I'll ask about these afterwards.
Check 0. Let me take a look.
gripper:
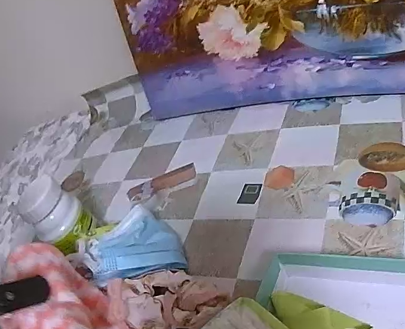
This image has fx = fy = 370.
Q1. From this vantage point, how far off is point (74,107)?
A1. 76.4 centimeters

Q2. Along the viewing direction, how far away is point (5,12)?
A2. 64.5 centimeters

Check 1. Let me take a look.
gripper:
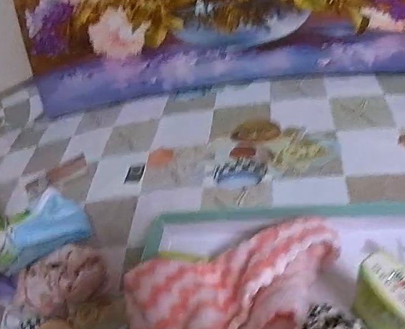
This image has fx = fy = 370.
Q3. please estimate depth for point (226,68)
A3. 46.5 centimeters

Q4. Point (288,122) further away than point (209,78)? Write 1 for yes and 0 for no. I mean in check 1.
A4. 0

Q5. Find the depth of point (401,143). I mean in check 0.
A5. 31.8 centimeters

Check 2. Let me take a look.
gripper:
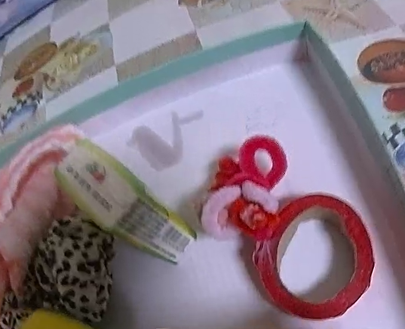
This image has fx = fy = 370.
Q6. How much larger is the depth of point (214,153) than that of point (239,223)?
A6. 5.7 centimeters

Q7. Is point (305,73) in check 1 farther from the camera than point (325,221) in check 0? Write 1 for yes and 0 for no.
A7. 1

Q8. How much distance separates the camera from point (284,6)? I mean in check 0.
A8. 38.4 centimeters

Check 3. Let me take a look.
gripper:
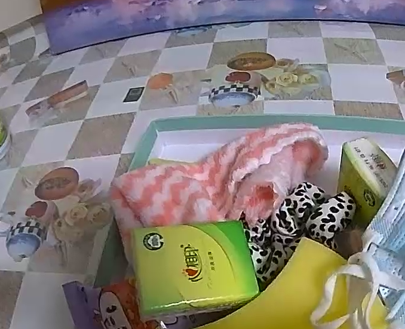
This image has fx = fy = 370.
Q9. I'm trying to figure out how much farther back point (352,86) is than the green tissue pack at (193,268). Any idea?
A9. 16.6 centimeters

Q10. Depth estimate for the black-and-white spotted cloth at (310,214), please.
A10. 21.4 centimeters

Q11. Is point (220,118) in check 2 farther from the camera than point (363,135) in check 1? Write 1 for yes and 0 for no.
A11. 0

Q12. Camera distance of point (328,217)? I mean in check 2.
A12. 16.9 centimeters

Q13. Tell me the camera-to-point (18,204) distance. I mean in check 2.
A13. 17.7 centimeters

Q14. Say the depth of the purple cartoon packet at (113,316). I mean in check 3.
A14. 19.5 centimeters

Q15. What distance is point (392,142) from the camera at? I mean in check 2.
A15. 18.4 centimeters

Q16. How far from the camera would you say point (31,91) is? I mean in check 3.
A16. 49.4 centimeters

